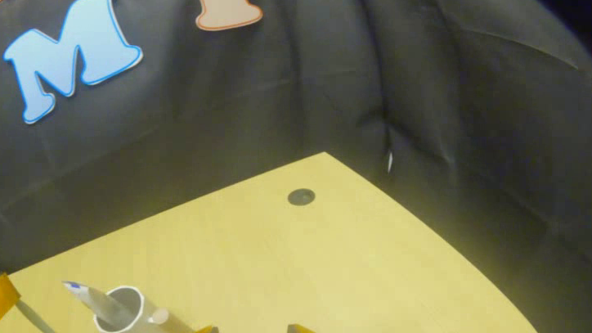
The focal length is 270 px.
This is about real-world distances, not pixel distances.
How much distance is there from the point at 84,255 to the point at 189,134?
404mm

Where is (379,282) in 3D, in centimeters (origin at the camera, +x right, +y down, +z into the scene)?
(12.0, 16.9, 30.9)

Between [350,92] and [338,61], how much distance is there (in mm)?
97

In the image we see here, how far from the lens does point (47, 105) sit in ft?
1.232

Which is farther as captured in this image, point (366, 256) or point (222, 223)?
point (222, 223)

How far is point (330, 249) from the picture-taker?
37.8 centimetres

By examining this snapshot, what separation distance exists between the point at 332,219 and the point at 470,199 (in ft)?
1.124

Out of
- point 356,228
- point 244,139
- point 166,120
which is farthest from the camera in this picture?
point 244,139

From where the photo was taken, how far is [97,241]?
45.7 cm

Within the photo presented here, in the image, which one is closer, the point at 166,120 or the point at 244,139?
the point at 166,120

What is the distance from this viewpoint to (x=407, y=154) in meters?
0.658

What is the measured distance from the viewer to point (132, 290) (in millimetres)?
235

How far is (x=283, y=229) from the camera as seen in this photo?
1.424 ft

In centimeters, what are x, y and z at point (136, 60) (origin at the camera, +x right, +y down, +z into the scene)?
(-31.4, -27.8, 44.3)

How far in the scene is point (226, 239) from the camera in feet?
1.402

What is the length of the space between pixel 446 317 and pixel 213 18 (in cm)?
73.8

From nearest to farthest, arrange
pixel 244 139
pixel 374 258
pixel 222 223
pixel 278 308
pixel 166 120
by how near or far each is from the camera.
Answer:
pixel 278 308, pixel 374 258, pixel 222 223, pixel 166 120, pixel 244 139

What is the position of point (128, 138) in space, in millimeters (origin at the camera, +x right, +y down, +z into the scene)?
(-357, -86, 489)

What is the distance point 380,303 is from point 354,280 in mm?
54

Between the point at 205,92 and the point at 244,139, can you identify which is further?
the point at 244,139

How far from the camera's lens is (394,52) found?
557 millimetres

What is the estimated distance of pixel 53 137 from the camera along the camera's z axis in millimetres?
403
